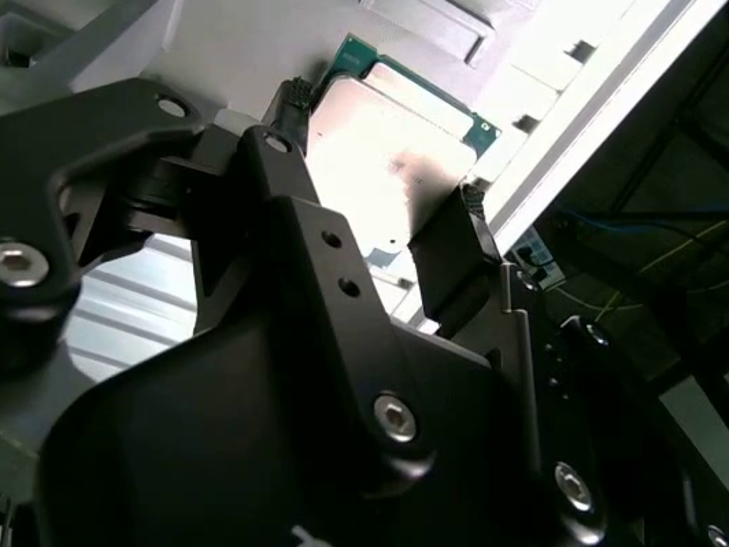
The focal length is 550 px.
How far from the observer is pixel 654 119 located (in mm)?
1192

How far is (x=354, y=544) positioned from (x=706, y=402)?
1817mm

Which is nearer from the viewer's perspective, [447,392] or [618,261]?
[447,392]

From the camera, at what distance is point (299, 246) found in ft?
0.281

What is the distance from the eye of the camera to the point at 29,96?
0.120m

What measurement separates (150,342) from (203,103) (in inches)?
7.29

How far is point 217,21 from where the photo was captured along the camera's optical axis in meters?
0.237

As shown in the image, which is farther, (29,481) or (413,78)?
(413,78)

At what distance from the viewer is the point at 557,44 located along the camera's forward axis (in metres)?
0.261

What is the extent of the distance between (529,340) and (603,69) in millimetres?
217

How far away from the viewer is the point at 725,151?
1145mm

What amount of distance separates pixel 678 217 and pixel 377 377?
48.95 inches

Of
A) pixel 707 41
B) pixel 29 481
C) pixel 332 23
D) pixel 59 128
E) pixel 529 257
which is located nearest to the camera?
pixel 29 481

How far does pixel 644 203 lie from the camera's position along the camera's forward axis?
1322mm

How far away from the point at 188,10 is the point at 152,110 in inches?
6.30

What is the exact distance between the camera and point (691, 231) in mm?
1395

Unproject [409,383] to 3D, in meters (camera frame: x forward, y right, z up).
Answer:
(0.075, 0.006, -0.015)

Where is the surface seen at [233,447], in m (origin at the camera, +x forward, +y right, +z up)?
(0.063, -0.015, -0.021)

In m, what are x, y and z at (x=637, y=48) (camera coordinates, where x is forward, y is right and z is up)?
(0.264, 0.129, 0.106)

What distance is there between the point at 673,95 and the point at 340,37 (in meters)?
1.148

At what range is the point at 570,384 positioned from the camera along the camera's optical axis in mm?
100

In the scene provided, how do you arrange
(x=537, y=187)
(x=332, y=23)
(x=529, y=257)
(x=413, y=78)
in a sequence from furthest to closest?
(x=529, y=257) > (x=537, y=187) > (x=332, y=23) > (x=413, y=78)

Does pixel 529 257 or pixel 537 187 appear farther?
pixel 529 257
